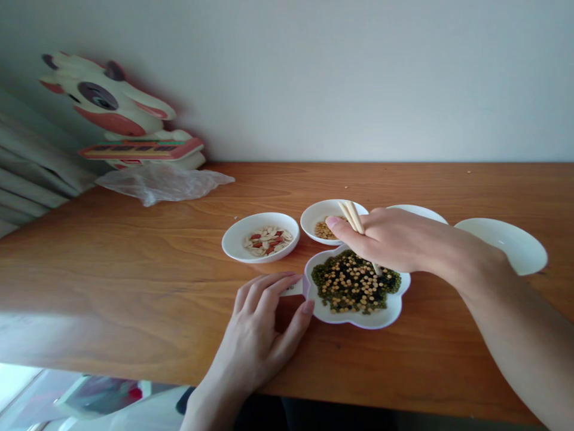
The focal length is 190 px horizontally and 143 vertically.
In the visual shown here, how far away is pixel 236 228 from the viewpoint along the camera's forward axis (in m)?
0.343

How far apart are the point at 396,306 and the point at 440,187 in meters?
0.368

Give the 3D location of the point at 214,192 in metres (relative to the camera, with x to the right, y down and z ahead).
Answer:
(-0.175, -0.077, 0.545)

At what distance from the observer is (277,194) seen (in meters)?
0.478

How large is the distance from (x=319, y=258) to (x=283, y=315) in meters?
0.107

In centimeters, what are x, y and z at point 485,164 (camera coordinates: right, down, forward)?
(53.5, -18.8, 38.5)

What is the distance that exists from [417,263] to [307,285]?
0.532 ft

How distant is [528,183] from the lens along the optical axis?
11.90 inches

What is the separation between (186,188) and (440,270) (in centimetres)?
56.6

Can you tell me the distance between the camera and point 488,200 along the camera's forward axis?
0.299 m

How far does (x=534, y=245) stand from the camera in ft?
0.557

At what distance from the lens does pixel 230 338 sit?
22.3 centimetres

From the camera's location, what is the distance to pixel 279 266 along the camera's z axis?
0.325 metres

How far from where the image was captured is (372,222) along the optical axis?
0.516 feet

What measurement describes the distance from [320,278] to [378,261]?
153 millimetres

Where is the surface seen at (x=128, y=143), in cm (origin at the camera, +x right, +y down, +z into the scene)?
(-40.8, -25.6, 63.9)

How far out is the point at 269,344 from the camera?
202 mm
